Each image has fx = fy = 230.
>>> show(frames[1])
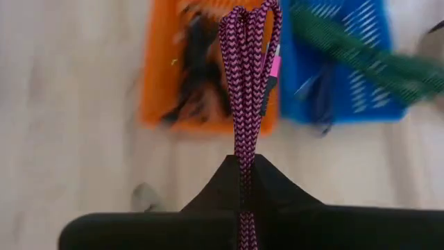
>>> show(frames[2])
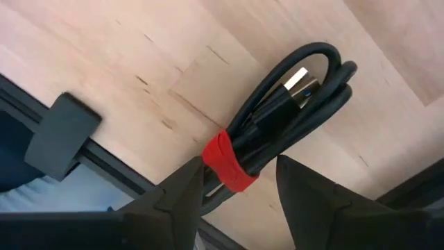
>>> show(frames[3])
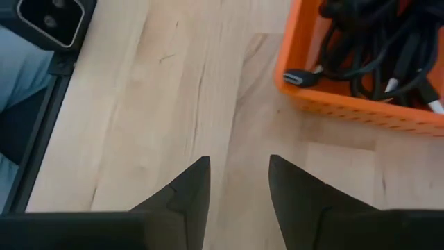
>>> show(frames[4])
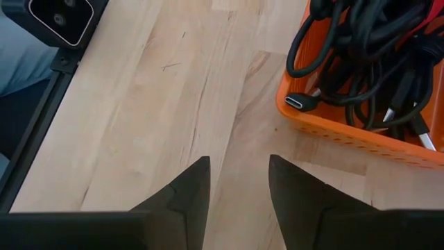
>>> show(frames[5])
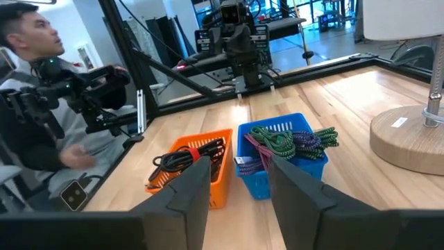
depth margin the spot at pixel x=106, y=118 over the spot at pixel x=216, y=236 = 23 inches.
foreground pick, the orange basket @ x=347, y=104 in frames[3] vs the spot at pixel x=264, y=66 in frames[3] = The orange basket @ x=347, y=104 in frames[3].
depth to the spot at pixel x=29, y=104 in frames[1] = 9 inches.
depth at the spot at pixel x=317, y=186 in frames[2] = 3 inches.
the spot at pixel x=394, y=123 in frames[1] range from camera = 11 inches.
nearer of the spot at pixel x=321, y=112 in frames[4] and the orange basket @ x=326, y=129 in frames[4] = The orange basket @ x=326, y=129 in frames[4].
